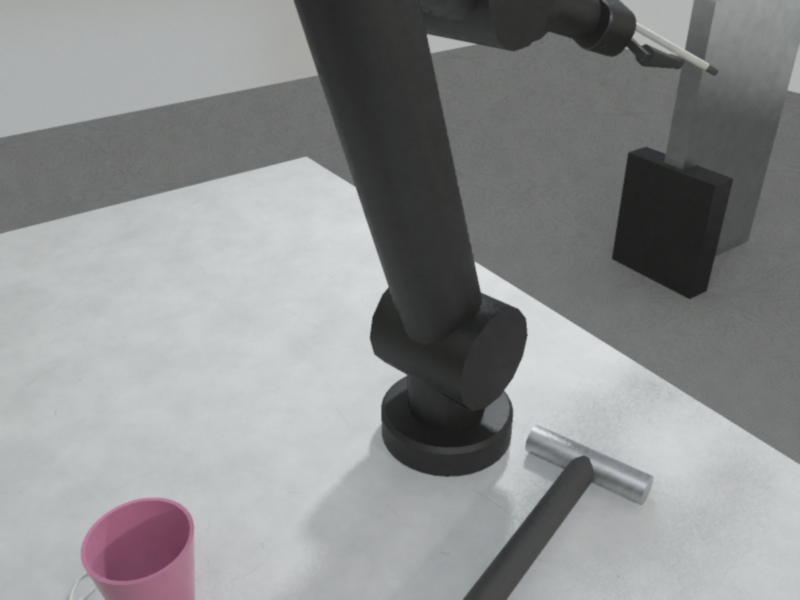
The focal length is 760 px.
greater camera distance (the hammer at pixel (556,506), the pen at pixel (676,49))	the pen
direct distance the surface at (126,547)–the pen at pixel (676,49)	27 inches
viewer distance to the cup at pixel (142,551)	22 inches
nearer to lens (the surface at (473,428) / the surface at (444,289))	the surface at (444,289)
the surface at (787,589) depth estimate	23 inches
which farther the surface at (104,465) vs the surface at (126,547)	the surface at (104,465)
